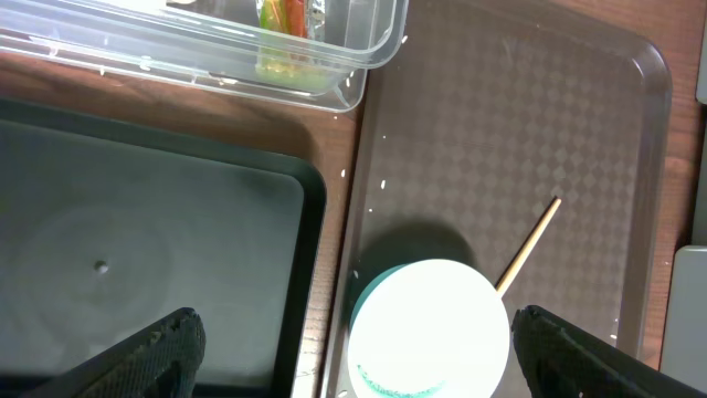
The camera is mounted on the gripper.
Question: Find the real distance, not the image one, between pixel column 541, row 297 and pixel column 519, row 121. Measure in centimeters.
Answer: Approx. 16.0 centimeters.

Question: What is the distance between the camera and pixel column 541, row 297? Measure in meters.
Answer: Approx. 0.323 meters.

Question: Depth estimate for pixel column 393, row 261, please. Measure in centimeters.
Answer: Approx. 28.7 centimeters.

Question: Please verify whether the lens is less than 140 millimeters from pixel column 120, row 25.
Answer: Nope.

